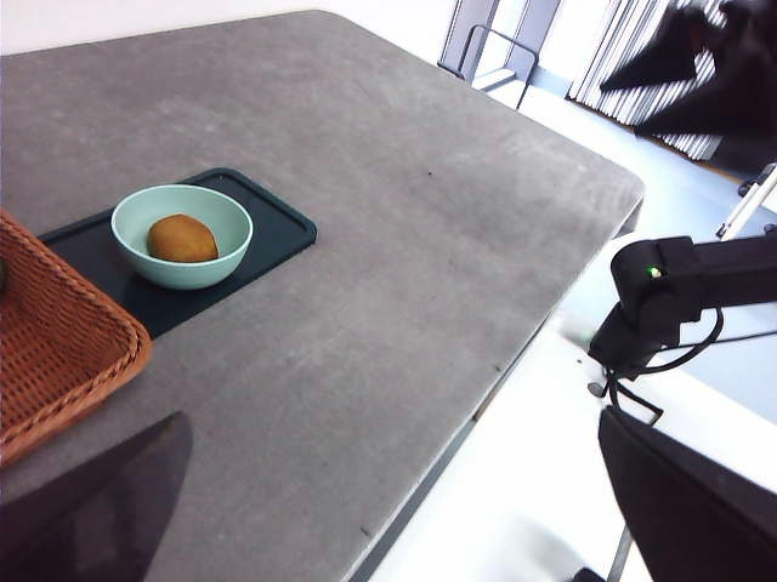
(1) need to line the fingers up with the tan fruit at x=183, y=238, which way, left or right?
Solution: left
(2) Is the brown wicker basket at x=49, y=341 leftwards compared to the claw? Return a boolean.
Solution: true
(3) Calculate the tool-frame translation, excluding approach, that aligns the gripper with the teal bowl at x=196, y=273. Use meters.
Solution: 0.185 meters left, 0.089 meters down
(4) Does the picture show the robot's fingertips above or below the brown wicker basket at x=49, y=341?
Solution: below
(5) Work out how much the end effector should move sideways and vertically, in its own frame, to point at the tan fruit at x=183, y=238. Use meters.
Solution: 0.199 meters left, 0.062 meters down
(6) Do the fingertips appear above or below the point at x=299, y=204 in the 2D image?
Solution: below
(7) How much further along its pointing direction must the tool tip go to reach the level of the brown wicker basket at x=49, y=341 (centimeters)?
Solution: 29.4 centimeters
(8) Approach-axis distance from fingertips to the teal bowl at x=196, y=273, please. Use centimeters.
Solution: 37.2 centimeters
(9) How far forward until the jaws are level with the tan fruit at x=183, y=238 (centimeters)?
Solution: 39.4 centimeters
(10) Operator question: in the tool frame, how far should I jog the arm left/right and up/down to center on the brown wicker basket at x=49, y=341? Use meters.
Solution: 0.278 meters left, 0.121 meters down
